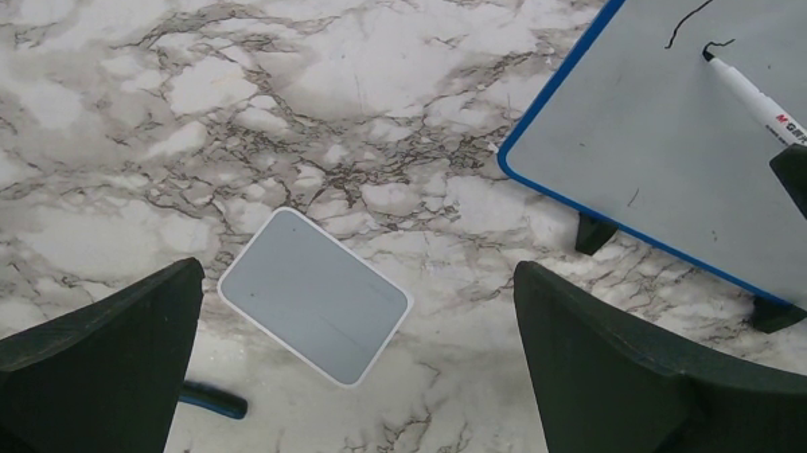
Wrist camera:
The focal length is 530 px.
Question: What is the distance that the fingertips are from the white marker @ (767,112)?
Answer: The white marker @ (767,112) is 18.6 centimetres away.

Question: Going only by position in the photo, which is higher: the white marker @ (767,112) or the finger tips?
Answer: The white marker @ (767,112) is higher in the photo.

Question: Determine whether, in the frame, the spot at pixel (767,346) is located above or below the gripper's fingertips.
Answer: The spot at pixel (767,346) appears below the gripper's fingertips in the frame.

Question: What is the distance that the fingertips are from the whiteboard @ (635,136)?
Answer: The whiteboard @ (635,136) is 21.1 centimetres away.

